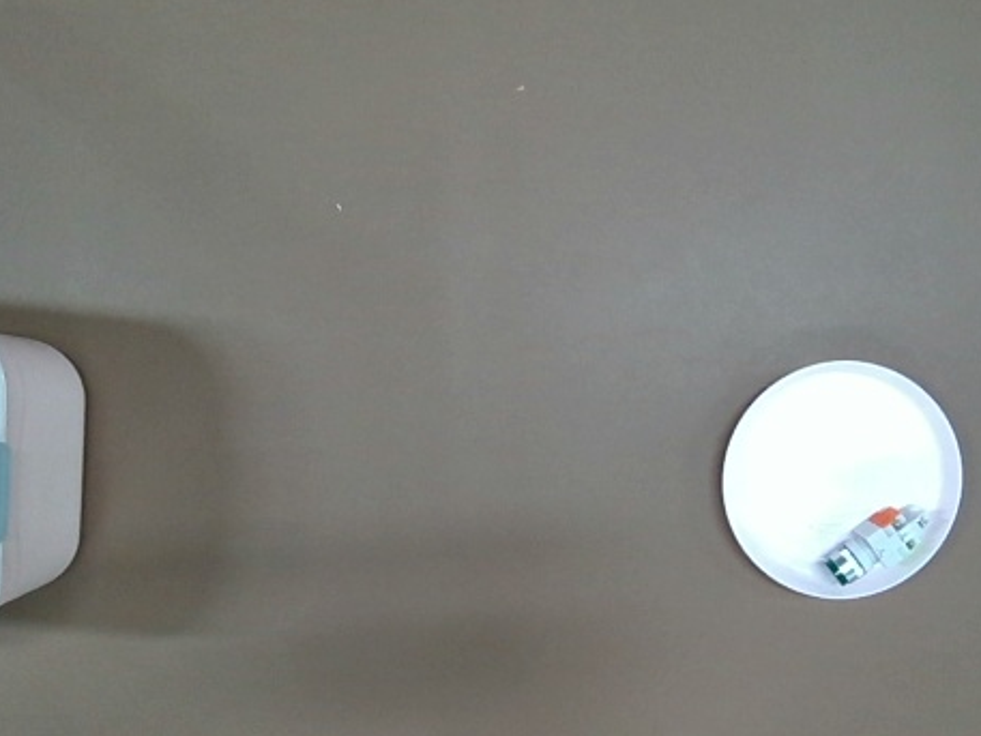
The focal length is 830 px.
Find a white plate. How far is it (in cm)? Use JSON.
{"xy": [844, 440], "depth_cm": 64.7}
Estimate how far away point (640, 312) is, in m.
0.647
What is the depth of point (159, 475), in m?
0.666
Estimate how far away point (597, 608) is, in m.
0.669
